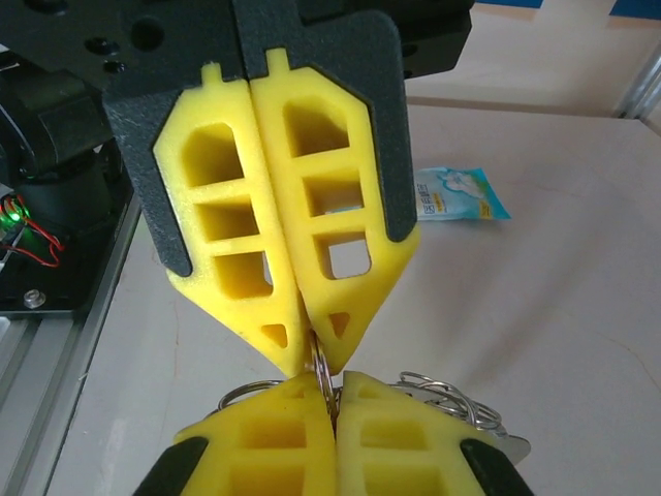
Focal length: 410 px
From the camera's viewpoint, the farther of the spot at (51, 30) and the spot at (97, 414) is the spot at (97, 414).
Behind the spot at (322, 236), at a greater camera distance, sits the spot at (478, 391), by 0.207 m.
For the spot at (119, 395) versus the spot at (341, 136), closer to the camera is the spot at (341, 136).
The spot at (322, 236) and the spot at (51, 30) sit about 0.065 m from each other.
